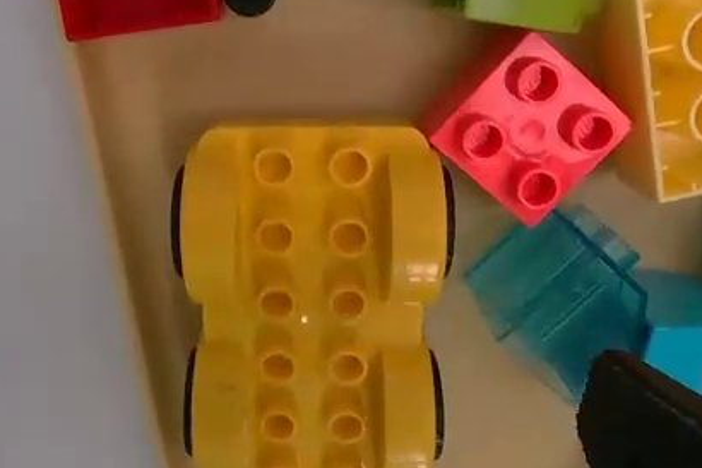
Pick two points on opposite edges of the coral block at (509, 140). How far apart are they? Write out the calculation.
Physical span ≈ 3.3 cm
Endpoints: (473, 179), (578, 69)
Span in pixels = √((578 - 473)² + (179 - 69)²) = 152 px
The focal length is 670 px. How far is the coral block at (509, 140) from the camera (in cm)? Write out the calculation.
Distance from the camera = focal length · physical span / span in pixels = 670 · 3.3 / 152 = 14.5 cm
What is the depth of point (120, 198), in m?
0.17
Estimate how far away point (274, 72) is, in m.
0.17
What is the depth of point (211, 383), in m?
0.15
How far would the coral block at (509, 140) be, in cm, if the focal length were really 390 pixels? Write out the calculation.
Distance from the camera = focal length · physical span / span in pixels = 390 · 3.3 / 152 = 8.5 cm
